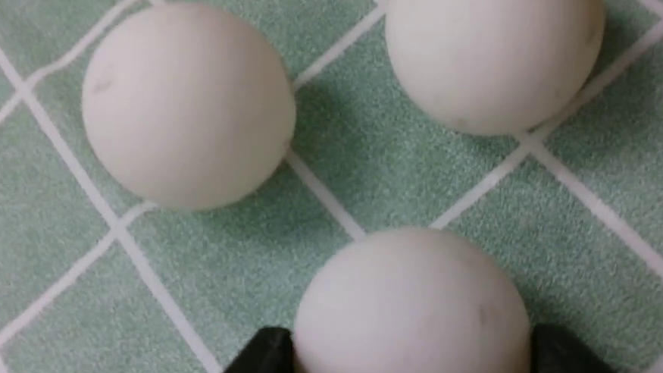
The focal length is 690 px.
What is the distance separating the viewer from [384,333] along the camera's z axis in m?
0.099

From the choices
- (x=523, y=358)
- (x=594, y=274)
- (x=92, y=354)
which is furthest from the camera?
(x=92, y=354)

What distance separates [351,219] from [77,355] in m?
0.064

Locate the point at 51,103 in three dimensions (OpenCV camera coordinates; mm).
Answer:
(-66, -20, 170)

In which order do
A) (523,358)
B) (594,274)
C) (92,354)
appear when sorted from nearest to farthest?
(523,358), (594,274), (92,354)

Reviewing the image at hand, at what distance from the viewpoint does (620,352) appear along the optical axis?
0.123m

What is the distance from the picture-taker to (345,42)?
15.7 centimetres

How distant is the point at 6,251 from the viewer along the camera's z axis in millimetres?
161

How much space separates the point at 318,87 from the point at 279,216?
3.1cm

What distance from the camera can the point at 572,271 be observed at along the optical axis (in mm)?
129

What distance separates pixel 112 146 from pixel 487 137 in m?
0.073

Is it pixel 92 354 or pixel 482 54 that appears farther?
pixel 92 354

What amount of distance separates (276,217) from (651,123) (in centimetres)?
7.9

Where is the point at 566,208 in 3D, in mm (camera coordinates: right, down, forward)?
(47, 4, 133)

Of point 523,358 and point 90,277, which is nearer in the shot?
point 523,358

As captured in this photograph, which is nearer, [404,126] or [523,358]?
[523,358]

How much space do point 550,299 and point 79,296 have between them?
99 mm

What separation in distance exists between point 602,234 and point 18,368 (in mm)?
124

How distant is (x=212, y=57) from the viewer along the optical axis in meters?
0.119

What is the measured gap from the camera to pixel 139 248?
15.3 centimetres

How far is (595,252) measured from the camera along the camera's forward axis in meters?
0.129

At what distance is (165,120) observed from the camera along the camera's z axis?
0.117m

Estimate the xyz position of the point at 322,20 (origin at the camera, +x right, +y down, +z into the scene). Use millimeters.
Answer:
(-2, -38, 160)
